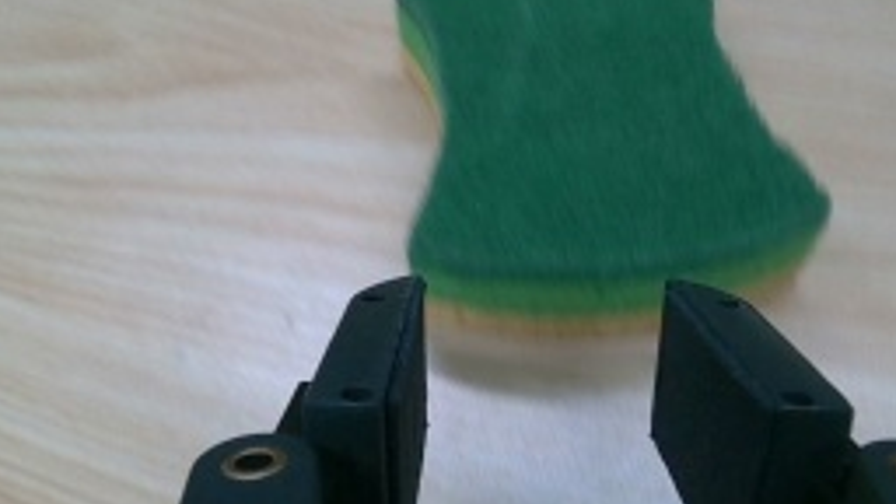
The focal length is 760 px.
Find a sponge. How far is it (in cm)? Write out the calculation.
Position in the image: (600, 120)
Edge pixels: (436, 167), (785, 144)
Size in pixels = sqrt((785 - 436)**2 + (167 - 144)**2) = 350 px
Real size ~ 6.5 cm
Depth = focal length * real size / size in pixels = 760 * 6.5 / 350 = 14.1 cm
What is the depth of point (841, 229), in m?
0.165
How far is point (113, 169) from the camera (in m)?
0.182
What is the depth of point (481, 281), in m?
0.134
